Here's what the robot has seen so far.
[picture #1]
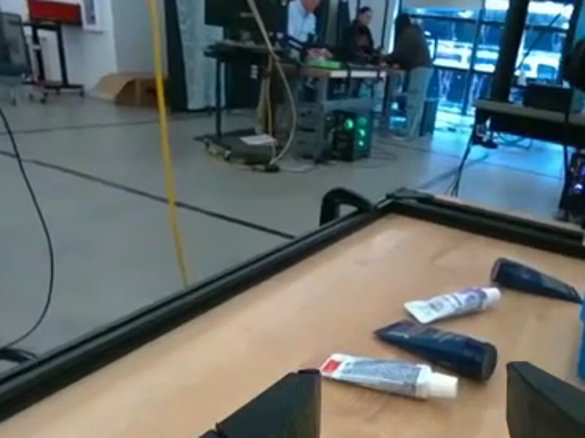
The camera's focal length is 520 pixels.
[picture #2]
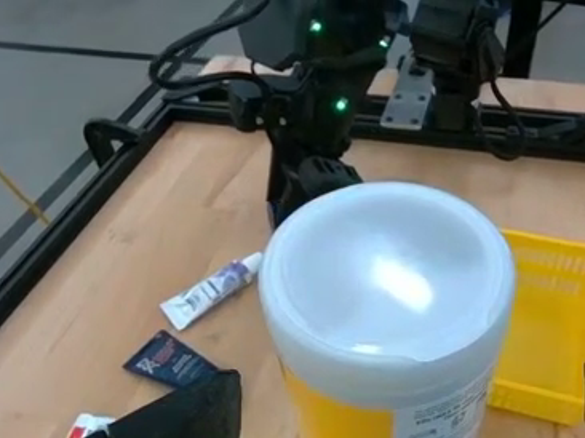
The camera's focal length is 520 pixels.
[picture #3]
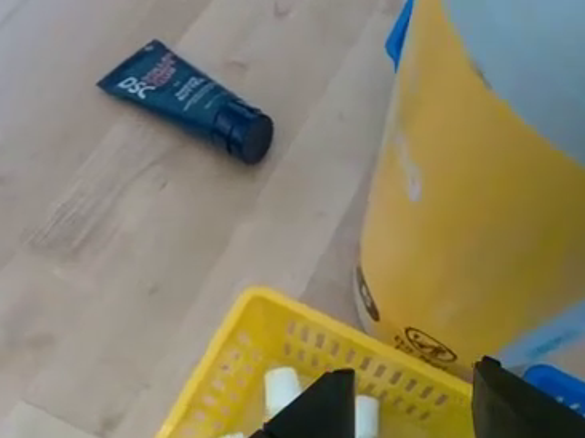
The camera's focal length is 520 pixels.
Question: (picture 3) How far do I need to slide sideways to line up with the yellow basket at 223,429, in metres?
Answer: About 0.071 metres to the left.

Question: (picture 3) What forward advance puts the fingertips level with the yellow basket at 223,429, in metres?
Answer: 0.095 metres forward.

